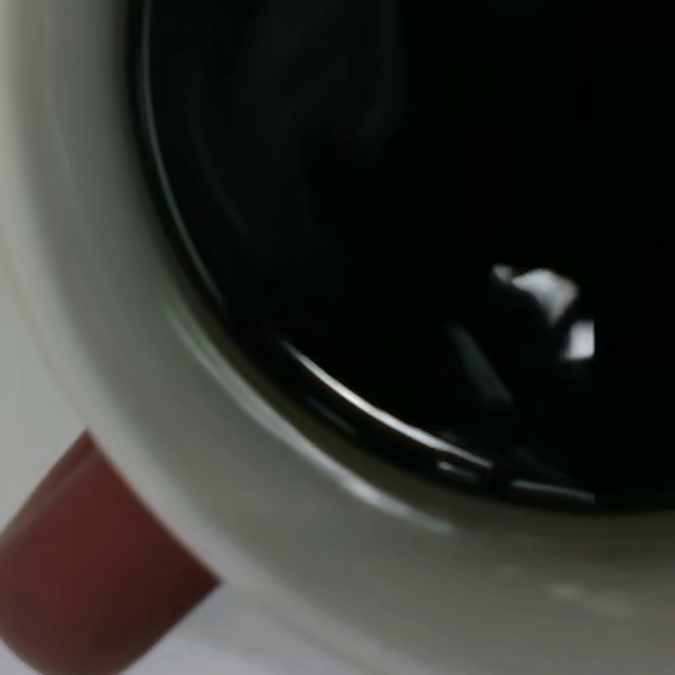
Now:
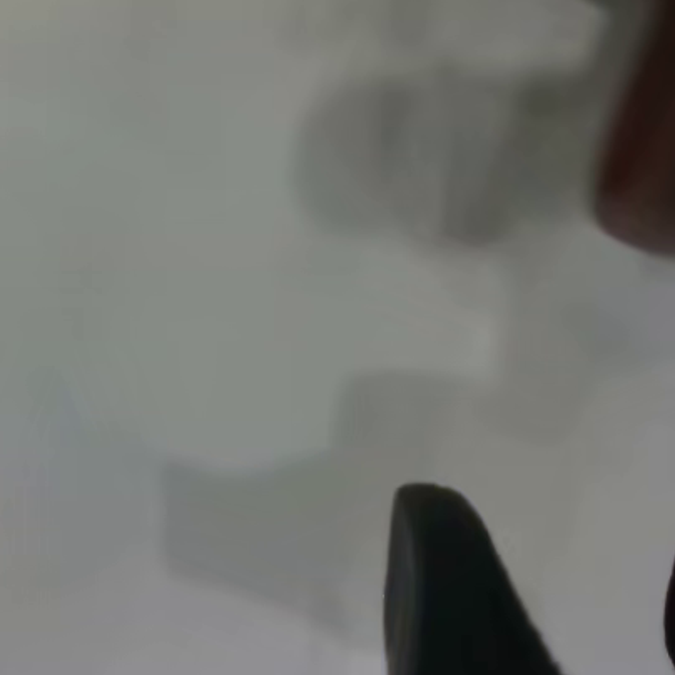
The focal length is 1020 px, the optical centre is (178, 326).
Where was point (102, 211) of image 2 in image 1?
out of view
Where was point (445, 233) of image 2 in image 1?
out of view
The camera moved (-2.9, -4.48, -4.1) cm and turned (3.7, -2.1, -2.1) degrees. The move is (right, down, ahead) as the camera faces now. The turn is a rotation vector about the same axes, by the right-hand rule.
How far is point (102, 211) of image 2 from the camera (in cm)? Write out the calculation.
In image 1: out of view, so can't triangulate
Depth ≈ 21.9 cm
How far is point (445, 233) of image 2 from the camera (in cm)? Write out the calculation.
In image 1: out of view, so can't triangulate
Depth ≈ 19.8 cm
